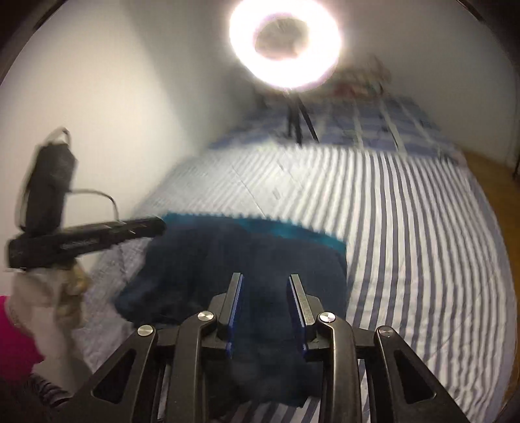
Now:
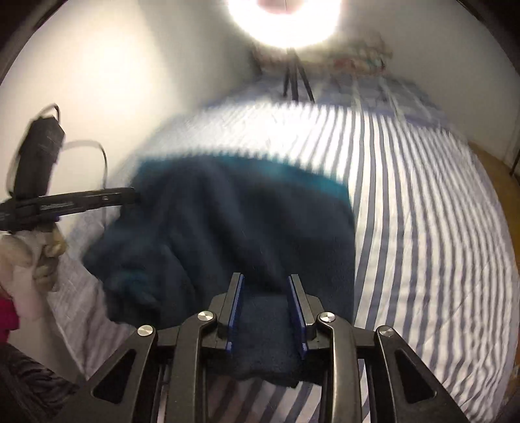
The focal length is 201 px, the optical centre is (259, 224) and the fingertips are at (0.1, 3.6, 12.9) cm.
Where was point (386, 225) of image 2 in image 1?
[381, 274]
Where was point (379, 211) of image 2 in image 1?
[376, 261]
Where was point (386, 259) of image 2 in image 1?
[380, 305]
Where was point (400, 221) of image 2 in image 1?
[395, 268]
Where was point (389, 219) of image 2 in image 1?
[384, 267]
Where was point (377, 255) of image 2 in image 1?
[371, 302]
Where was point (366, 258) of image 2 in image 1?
[362, 306]
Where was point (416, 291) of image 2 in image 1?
[405, 332]
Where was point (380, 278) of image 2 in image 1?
[373, 323]
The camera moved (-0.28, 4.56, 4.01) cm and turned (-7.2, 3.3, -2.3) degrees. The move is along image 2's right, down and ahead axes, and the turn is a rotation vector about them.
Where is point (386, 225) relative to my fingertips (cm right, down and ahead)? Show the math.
In image 1: (381, 274)
Lens distortion: too large to triangulate
Depth ~ 21.8 cm
Right of the camera ~ 16.2 cm
Down from the camera ~ 0.2 cm
Offset = (right, down, depth) - fingertips = (16.2, 0.2, 21.8) - (0.1, 3.6, 12.9) = (16.1, -3.4, 8.9) cm
If I closed now, would that point be between the fingertips? no
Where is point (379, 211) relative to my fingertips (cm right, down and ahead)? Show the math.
In image 1: (376, 261)
Lens distortion: too large to triangulate
Depth ~ 23.4 cm
Right of the camera ~ 16.0 cm
Down from the camera ~ -1.7 cm
Offset = (right, down, depth) - fingertips = (16.0, -1.7, 23.4) - (0.1, 3.6, 12.9) = (15.9, -5.3, 10.5) cm
If I closed now, would that point be between the fingertips? no
